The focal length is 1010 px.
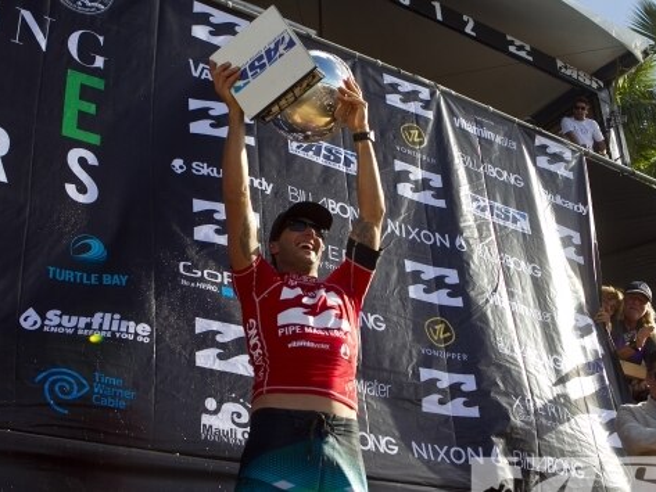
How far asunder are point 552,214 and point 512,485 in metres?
2.19

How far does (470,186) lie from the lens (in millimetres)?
6375

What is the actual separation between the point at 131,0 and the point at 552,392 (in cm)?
324

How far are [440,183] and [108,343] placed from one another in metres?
2.60

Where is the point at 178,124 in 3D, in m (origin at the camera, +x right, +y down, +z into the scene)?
(-0.76, -0.62, 5.14)

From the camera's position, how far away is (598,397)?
614 centimetres

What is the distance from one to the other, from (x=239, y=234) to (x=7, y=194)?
1133 mm

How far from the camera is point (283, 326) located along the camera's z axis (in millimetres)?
3706

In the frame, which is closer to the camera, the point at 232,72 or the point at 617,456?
the point at 232,72

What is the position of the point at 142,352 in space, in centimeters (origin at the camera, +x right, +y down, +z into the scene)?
(-82, 47, 444)

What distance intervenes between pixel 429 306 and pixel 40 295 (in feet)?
7.32

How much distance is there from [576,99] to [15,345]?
7.18 m

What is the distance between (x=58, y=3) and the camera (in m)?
4.99

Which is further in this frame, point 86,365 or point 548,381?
point 548,381

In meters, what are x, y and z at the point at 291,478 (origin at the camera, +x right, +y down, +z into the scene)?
(-0.12, 0.78, 3.38)

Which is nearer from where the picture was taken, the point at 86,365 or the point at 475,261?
the point at 86,365

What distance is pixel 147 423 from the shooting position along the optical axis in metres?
4.32

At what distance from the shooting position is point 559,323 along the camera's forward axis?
20.6 ft

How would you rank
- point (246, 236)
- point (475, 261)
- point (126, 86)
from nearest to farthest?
point (246, 236)
point (126, 86)
point (475, 261)

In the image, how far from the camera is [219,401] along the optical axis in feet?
15.0

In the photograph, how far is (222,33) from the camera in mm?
5668

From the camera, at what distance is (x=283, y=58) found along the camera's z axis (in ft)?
12.4

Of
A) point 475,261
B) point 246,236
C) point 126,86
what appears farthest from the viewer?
point 475,261
